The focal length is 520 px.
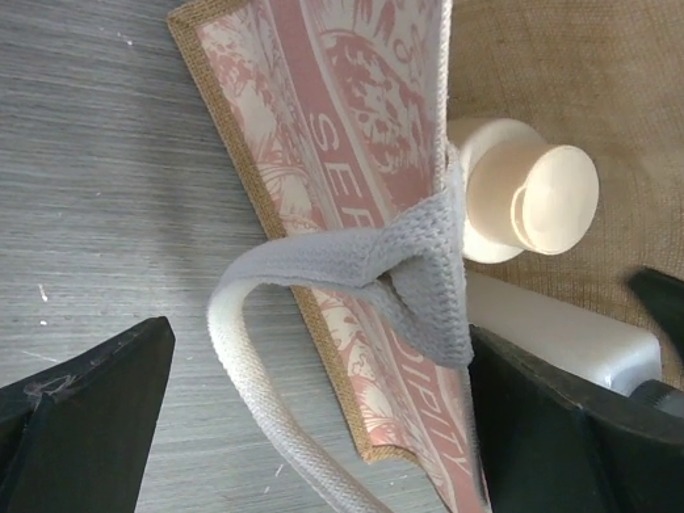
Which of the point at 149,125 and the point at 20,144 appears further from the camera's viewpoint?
the point at 149,125

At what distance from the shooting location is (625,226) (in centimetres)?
23.3

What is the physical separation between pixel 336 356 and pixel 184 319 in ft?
0.363

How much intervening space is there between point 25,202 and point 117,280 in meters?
0.063

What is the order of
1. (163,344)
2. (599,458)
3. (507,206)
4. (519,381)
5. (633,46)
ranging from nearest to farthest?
(599,458) → (519,381) → (163,344) → (633,46) → (507,206)

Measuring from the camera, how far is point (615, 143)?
0.708 ft

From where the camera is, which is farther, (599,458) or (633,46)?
(633,46)

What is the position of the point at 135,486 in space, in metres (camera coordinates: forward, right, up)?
(0.119, -0.049, -0.055)

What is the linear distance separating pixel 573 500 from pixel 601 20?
0.569 ft

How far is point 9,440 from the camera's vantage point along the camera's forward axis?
0.228 ft

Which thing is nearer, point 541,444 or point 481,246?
point 541,444

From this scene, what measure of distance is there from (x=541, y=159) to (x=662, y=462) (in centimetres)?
16.7

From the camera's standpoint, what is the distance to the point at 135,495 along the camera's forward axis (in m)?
0.120

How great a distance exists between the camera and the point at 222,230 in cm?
31.5

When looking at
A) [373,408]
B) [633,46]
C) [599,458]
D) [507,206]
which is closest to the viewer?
[599,458]

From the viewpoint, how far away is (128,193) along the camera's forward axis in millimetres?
287

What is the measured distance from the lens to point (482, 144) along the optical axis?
235 mm

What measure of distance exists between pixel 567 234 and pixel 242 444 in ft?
0.829

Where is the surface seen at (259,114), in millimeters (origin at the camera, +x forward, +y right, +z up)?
(298, -48, 82)

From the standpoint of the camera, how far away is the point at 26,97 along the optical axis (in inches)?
10.06

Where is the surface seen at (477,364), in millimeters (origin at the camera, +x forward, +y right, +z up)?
(136, 35, -28)

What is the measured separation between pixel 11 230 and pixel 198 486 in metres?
0.205

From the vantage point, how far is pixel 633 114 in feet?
0.666
